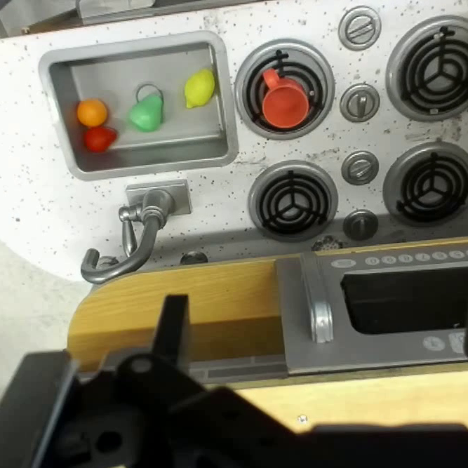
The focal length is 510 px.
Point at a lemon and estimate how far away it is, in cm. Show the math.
Position in the image: (200, 87)
Edge pixels: (197, 71), (202, 105)
Size in pixels = √((202 − 197)² + (105 − 71)²) = 34 px
Real size ≈ 4.6 cm
Depth = focal length × real size / size in pixels = 510 × 4.6 / 34 = 69.0 cm
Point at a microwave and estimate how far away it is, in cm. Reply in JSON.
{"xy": [412, 302], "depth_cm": 45.5}
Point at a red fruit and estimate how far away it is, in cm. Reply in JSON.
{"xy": [98, 139], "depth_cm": 74.0}
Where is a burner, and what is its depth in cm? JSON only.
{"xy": [328, 92], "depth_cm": 67.2}
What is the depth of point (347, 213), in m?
0.77
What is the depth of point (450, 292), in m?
0.46
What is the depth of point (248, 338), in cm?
58.2
